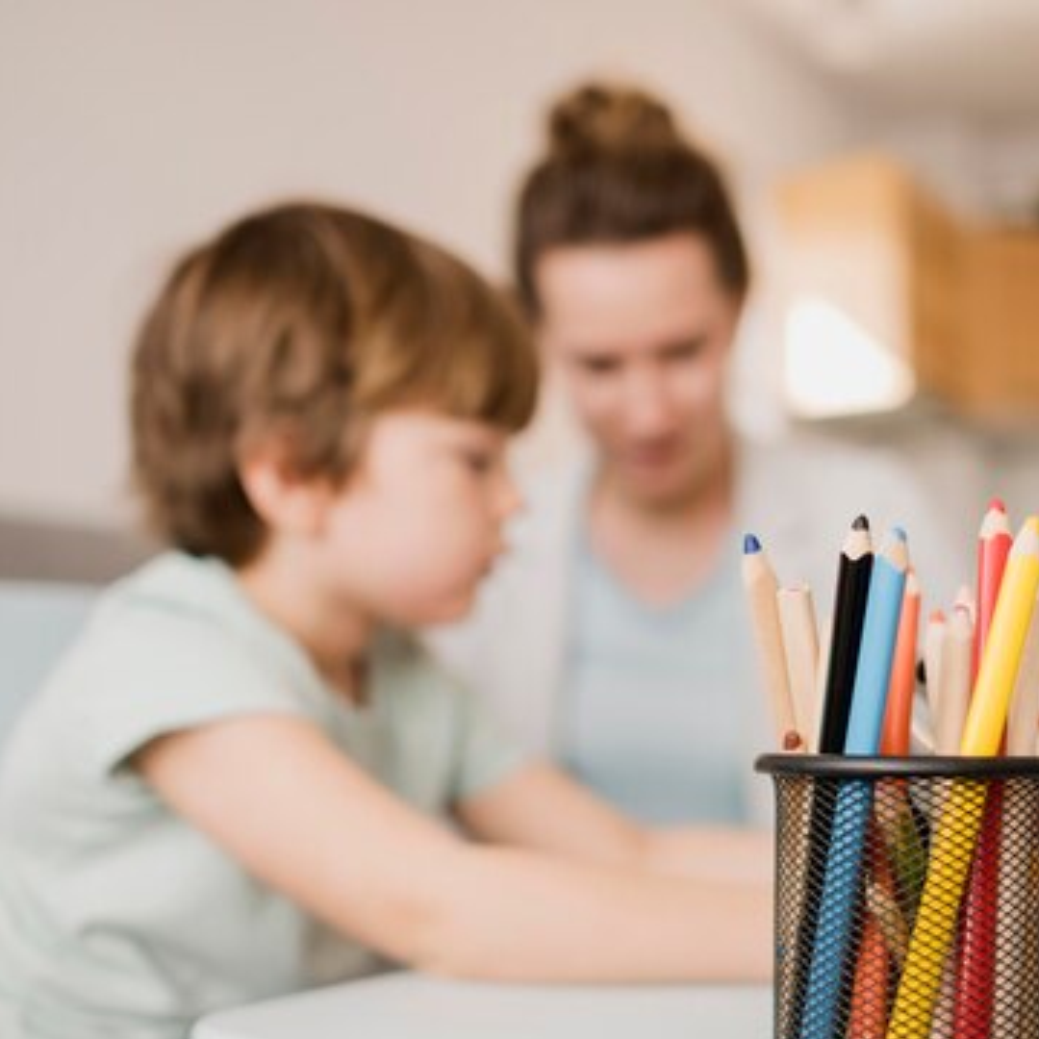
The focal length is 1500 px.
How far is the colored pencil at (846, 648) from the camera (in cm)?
45.1
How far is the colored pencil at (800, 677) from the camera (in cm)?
48.2
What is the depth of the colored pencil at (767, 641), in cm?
48.8
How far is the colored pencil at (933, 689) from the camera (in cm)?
45.5
